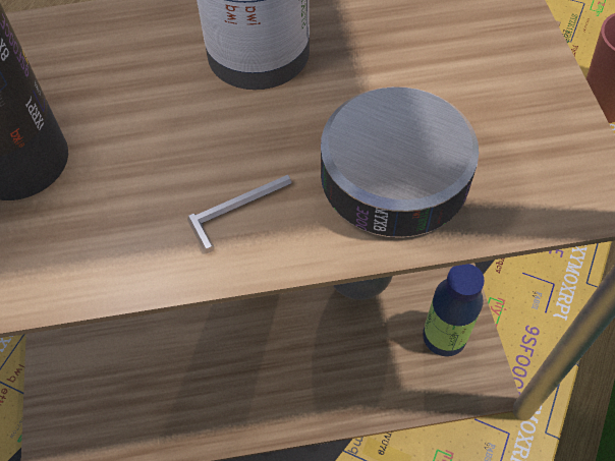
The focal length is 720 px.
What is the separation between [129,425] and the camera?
2.162ft

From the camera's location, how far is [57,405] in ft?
2.20

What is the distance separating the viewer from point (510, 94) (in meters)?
0.45

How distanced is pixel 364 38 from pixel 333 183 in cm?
14.2

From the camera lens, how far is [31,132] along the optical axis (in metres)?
0.38

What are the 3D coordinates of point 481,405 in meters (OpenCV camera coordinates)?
(0.159, 0.161, 0.666)

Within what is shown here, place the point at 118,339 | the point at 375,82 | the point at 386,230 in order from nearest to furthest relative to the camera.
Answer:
1. the point at 386,230
2. the point at 375,82
3. the point at 118,339

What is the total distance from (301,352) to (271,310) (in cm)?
5.4

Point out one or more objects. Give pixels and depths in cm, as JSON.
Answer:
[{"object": "bottle", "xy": [454, 310], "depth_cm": 61.5}, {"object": "can", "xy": [397, 161], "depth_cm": 38.0}, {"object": "hex key", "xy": [228, 207], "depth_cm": 40.3}]

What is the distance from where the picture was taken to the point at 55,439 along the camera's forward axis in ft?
2.14

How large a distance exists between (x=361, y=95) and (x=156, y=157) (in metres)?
0.13

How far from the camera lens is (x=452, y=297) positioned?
1.987ft

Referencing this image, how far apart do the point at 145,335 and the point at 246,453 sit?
0.513 feet

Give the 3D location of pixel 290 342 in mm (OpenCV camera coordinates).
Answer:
(-16, 109, 700)

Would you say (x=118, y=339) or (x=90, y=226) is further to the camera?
(x=118, y=339)

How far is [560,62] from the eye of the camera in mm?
463

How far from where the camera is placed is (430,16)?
0.49 metres
